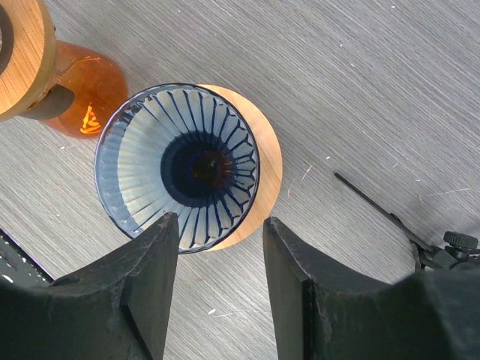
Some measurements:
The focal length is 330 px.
Query: Report fingertip-to-small tripod @ (460, 256) range. In cm, please.
Result: 20.8 cm.
